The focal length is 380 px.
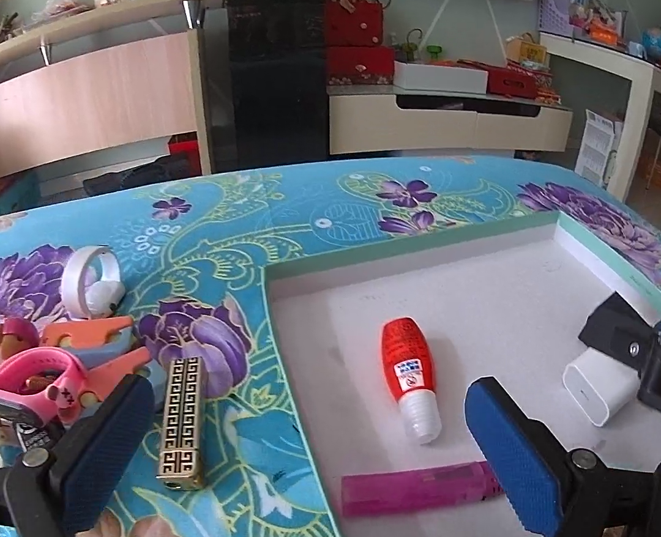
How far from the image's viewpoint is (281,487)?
157mm

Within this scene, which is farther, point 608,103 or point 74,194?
point 608,103

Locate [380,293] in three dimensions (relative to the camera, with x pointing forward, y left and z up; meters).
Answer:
(0.270, -0.037, -0.018)

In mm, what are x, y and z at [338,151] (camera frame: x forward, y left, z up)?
(1378, -35, 441)

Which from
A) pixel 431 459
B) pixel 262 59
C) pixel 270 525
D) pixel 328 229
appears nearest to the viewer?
pixel 270 525

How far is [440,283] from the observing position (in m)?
0.278

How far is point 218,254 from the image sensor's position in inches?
12.08

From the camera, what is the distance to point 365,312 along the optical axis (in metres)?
0.254

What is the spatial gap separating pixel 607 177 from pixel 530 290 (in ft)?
5.647

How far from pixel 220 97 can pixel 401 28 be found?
0.882 metres

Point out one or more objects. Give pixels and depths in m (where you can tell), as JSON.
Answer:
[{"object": "tray", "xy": [300, 390]}, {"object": "pink watch", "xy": [31, 384], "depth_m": 0.167}, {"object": "pink lighter", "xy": [417, 491], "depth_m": 0.145}, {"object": "white ring", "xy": [89, 286]}]

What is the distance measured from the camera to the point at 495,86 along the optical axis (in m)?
1.458

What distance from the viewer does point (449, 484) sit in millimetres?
147

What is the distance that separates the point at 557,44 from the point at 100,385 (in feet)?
7.554

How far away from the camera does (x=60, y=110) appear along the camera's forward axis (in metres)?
1.082

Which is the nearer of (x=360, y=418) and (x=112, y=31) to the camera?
(x=360, y=418)

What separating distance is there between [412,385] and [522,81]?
6.164 feet

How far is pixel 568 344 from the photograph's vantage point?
22.4cm
